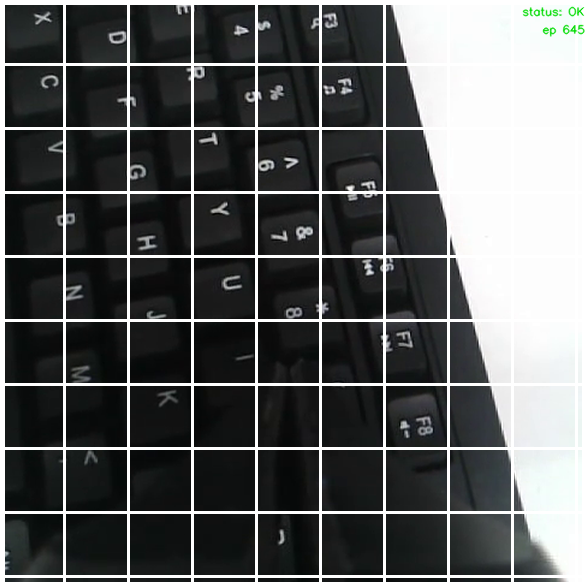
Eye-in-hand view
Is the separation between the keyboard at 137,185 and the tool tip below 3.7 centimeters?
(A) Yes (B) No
B

